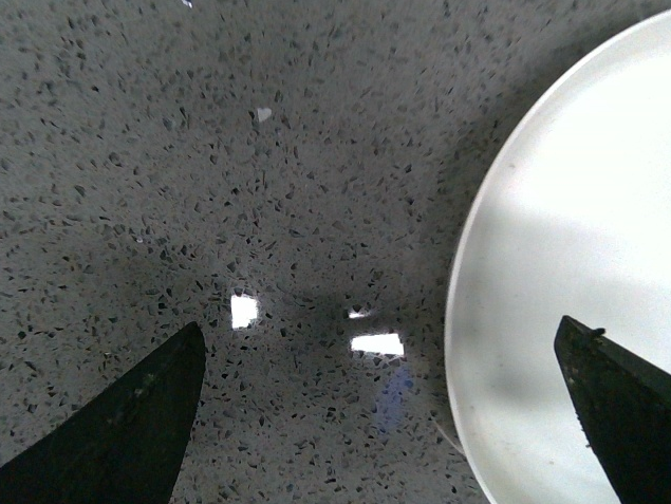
Checking: how far is the surface at (634, 410) from my camera right now, in millimeters? Roughly is fine. Write numbers in words.
Answer:
seventy-seven millimetres
The surface at (137, 110) — depth, in millimeters? Roughly is fine. Write numbers in words.
Answer:
one hundred seventeen millimetres
What is the distance between the camera and the surface at (104, 431), in millimeters? Roughly is fine. Write numbers in words.
Answer:
sixty-six millimetres
